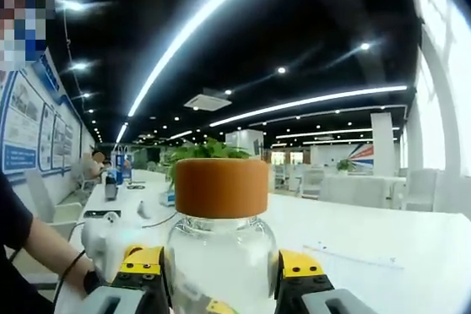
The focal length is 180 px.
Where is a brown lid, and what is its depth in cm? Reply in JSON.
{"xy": [216, 188], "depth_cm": 7.4}
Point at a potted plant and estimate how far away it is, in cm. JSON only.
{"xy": [345, 166], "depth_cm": 279.2}
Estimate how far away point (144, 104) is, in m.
4.38
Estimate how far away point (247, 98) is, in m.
4.15
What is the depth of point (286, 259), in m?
0.08
